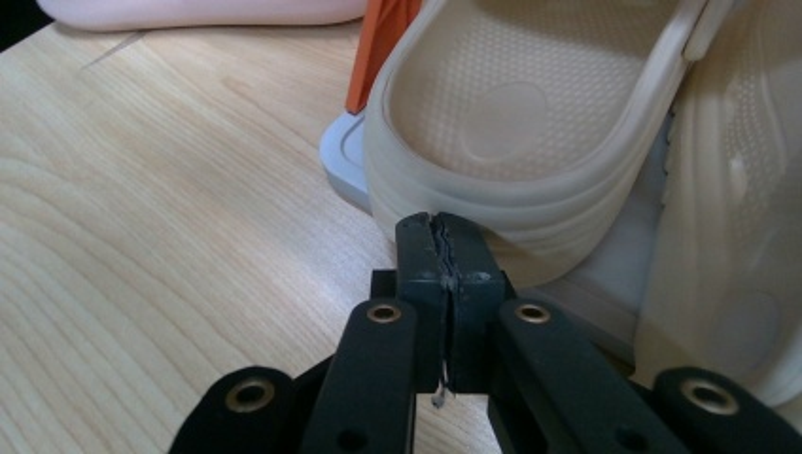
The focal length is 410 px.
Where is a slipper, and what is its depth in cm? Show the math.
Pixel: (523, 93)
Opposite edges: (406, 36), (640, 162)
Apparent span = sqrt((640 - 406)^2 + (162 - 36)^2) = 266 px
Real span ≈ 7.5 cm
Depth = focal length * real span / apparent span = 410 * 7.5 / 266 = 11.6 cm
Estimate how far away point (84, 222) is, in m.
0.19
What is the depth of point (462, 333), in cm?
7.7
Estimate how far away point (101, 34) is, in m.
0.27
